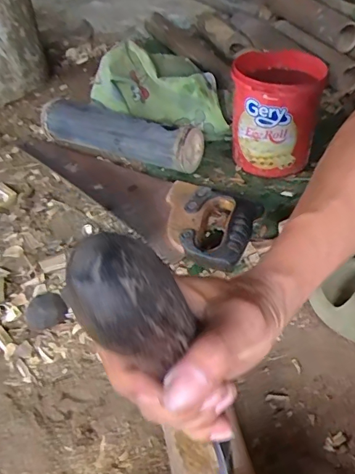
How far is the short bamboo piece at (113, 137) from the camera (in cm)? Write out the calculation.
Edge pixels: (41, 117), (203, 154)
Actual span ≈ 28.6 cm
Span in pixels = sqrt((203 - 41)^2 + (154 - 117)^2) = 166 px
Focal length ≈ 450 px
Depth = focal length * actual span / span in pixels = 450 * 28.6 / 166 = 77.5 cm
